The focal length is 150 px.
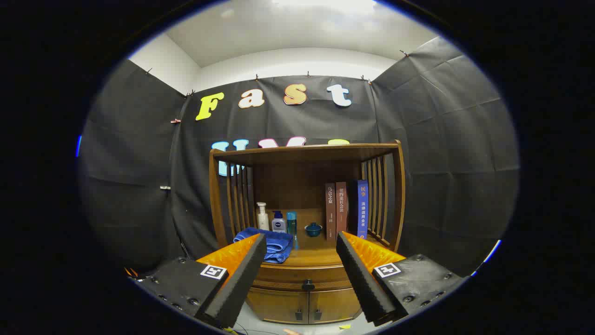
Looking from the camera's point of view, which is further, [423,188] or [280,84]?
[280,84]

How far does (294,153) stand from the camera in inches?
17.06

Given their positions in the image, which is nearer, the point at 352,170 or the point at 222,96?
the point at 352,170

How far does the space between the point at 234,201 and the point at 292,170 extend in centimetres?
32.2

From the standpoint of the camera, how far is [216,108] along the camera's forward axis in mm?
1115

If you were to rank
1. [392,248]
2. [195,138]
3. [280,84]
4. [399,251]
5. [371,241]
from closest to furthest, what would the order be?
[392,248], [371,241], [399,251], [195,138], [280,84]

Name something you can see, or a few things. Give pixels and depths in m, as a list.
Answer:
- blue-capped bottle [278, 222]: 0.601 m
- small teal lidded pot [313, 229]: 0.578 m
- folded blue towel [274, 244]: 0.411 m
- countertop [321, 255]: 0.423 m
- dark round knob [308, 285]: 0.333 m

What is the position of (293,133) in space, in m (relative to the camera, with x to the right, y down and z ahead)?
(-0.060, -0.354, 1.119)

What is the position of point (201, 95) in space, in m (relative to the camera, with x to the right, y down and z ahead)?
(-1.031, -0.931, 1.112)

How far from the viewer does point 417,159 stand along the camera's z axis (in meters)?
0.80

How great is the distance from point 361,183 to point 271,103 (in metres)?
1.06

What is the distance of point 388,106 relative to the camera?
102.3 centimetres

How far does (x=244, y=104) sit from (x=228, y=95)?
240 mm

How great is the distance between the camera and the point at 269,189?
0.73m

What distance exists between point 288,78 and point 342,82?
0.52m

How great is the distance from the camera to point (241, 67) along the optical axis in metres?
1.22

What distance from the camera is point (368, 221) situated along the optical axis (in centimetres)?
57.8

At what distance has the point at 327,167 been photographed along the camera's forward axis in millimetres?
720
